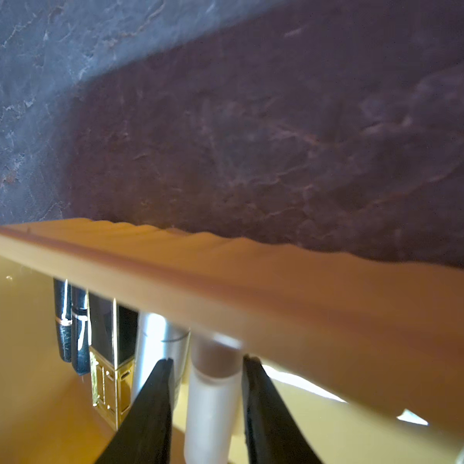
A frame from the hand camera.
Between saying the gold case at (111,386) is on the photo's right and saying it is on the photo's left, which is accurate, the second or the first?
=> The second
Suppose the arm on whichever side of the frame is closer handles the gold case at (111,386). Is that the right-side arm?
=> No
